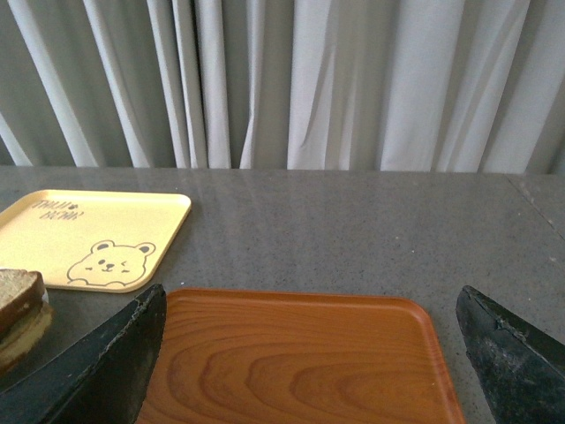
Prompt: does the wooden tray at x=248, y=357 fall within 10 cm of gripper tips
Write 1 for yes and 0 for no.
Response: 0

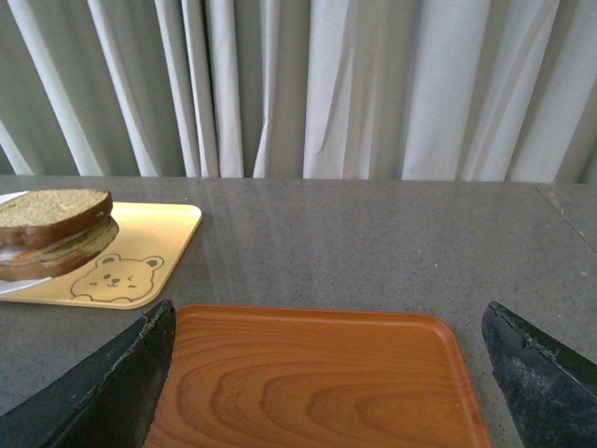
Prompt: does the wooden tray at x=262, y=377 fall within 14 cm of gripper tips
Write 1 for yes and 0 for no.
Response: 0

